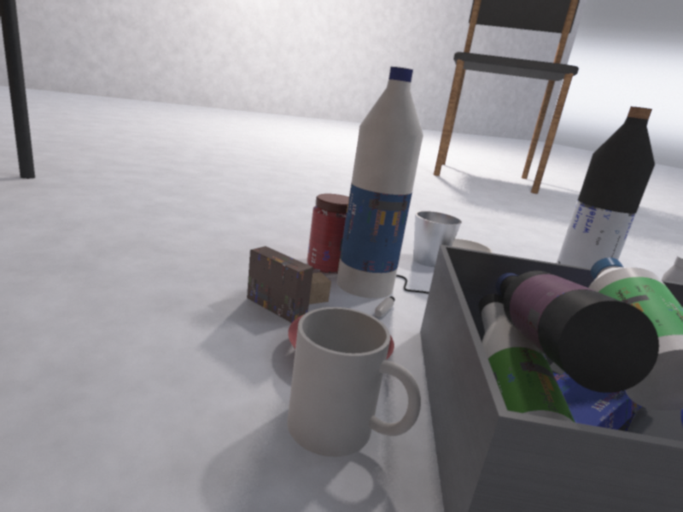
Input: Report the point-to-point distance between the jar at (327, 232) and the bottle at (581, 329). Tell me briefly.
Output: It's about 17.3 in.
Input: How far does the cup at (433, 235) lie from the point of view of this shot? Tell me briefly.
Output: It's about 30.1 in away.
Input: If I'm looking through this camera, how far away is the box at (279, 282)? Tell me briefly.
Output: 21.3 in.
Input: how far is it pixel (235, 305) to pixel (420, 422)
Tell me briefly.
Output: It's about 11.0 in.
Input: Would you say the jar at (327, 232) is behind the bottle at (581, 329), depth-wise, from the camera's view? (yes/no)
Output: Yes.
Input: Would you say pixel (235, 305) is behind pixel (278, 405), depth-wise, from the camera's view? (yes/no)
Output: Yes.
